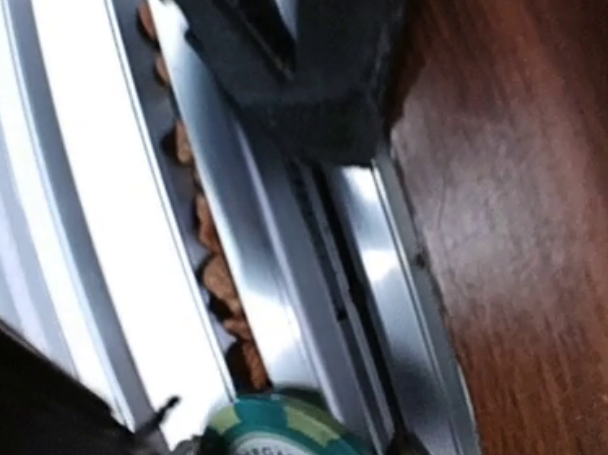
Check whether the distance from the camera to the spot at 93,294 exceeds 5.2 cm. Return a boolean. True
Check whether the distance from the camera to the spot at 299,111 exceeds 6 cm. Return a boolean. True
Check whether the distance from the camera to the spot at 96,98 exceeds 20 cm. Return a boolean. False
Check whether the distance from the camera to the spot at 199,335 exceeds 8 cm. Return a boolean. True
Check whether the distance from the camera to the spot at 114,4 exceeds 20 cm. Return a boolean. False
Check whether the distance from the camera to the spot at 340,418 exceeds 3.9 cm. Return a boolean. True
